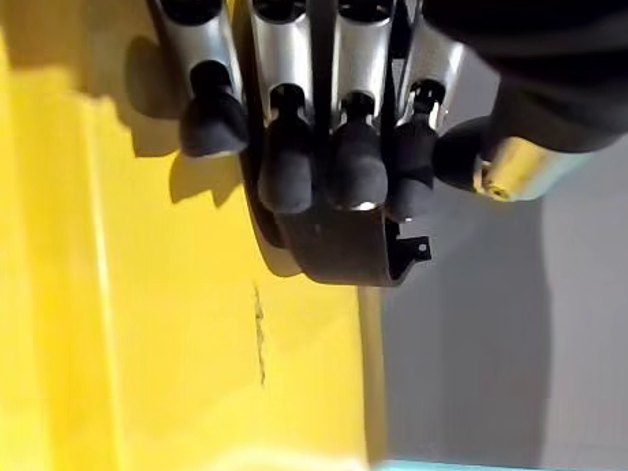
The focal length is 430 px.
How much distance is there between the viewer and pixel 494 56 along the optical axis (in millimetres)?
62

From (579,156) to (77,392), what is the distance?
0.106 m

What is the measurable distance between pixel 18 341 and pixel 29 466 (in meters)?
0.022

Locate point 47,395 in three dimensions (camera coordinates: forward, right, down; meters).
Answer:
(0.081, -0.050, 0.030)

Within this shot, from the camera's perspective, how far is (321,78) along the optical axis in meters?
0.109

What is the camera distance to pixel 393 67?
4.47 inches

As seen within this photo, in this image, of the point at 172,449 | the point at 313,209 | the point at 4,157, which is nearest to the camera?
the point at 4,157

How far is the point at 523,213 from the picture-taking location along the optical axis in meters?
0.666

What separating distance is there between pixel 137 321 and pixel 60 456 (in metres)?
0.028

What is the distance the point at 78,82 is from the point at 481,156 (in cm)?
8.7

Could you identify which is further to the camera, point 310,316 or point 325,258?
point 310,316

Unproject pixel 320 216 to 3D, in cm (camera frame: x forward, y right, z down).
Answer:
(13.9, 0.2, -0.6)

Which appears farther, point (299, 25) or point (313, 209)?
point (313, 209)

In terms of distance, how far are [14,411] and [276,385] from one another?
0.332ft

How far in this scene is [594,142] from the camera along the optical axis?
76 mm

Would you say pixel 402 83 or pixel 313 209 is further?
pixel 313 209

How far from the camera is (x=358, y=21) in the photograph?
90mm

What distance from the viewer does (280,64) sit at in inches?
3.92

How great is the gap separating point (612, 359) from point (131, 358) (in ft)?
2.565

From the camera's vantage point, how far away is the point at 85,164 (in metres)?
0.082

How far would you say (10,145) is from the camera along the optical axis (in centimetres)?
7.6

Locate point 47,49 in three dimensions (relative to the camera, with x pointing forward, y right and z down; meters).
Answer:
(0.079, -0.049, -0.034)

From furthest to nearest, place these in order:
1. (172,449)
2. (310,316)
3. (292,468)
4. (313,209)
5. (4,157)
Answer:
(310,316), (292,468), (313,209), (172,449), (4,157)
